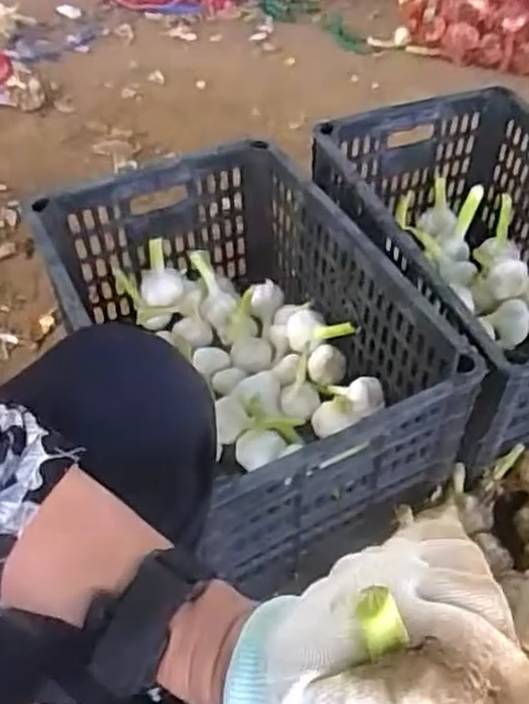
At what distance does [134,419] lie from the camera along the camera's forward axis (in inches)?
16.53

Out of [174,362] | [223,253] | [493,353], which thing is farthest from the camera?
[223,253]

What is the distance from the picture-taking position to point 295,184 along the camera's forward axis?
83.1 centimetres

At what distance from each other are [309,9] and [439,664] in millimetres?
1631

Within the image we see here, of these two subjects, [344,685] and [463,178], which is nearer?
[344,685]

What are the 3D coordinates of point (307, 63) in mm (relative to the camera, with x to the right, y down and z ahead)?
(93, -596, 1472)

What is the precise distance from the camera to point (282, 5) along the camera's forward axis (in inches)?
62.88

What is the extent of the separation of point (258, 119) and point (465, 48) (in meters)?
0.430

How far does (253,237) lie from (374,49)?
750mm

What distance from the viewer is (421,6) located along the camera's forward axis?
134.3cm

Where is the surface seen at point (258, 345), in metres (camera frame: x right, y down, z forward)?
(-0.005, -0.008, 0.872)

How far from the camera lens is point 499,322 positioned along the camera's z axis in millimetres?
881

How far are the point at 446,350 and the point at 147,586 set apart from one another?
0.430 m

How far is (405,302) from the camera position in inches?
27.10

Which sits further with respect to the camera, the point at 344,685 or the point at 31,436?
the point at 31,436

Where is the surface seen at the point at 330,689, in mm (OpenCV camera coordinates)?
(23, 115, 234)

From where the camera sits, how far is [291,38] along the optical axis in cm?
154.1

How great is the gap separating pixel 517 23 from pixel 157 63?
70.0 cm

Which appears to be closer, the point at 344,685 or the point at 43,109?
the point at 344,685

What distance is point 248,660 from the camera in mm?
259

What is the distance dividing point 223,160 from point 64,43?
785 mm

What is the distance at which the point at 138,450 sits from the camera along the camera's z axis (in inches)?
16.51

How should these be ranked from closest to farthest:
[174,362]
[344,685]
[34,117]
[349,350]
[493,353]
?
[344,685]
[174,362]
[493,353]
[349,350]
[34,117]
